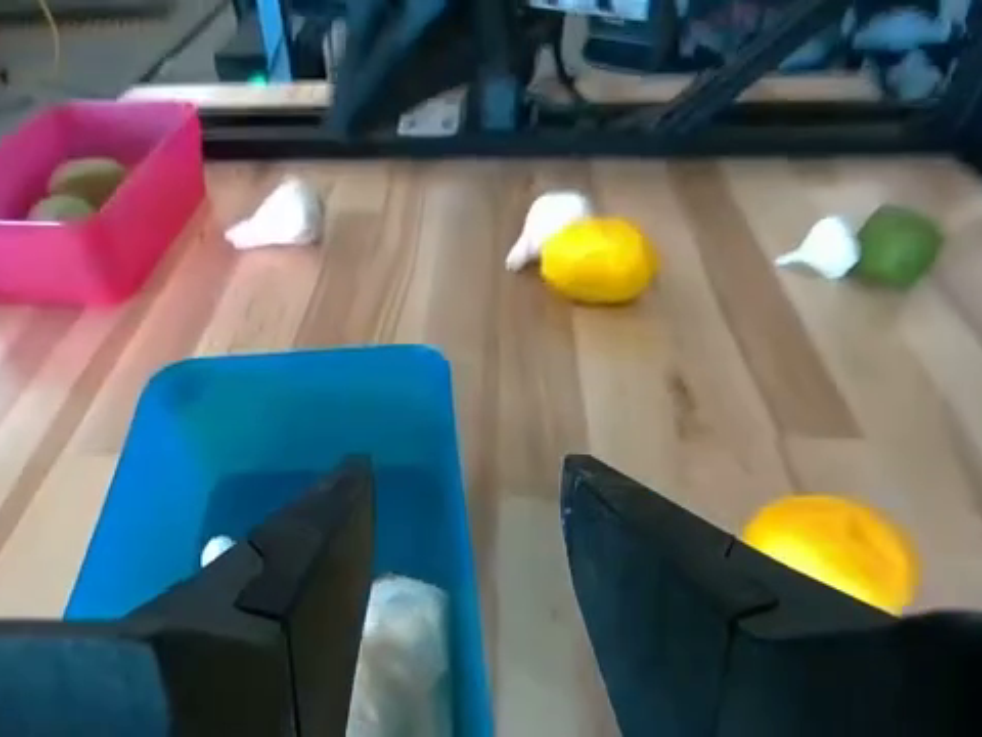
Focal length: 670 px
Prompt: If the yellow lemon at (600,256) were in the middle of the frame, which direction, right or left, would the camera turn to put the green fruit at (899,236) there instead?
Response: Right

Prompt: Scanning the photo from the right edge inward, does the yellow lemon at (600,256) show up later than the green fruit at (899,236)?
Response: Yes

